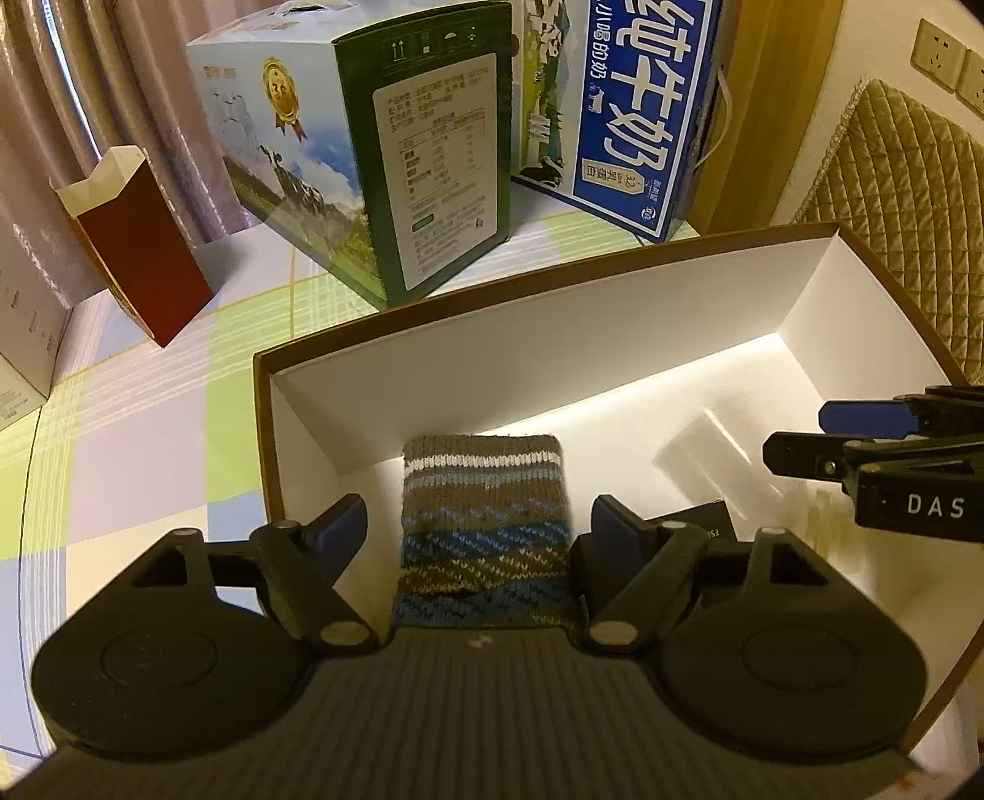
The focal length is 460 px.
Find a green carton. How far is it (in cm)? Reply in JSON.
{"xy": [431, 172], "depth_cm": 26.0}
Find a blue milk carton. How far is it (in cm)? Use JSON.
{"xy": [633, 111], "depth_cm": 28.9}
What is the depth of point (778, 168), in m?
0.615
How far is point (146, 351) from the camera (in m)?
0.320
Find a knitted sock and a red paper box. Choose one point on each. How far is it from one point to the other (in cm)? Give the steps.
Knitted sock: at (487, 511), depth: about 22.4 cm
Red paper box: at (139, 245), depth: about 25.6 cm
Offset across the image: about 30.3 cm
Depth offset = 25.6 - 22.4 = 3.2 cm
Total distance = sqrt(offset across the image^2 + depth offset^2) = sqrt(30.3^2 + 3.2^2) = 30.5 cm
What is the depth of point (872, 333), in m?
0.217
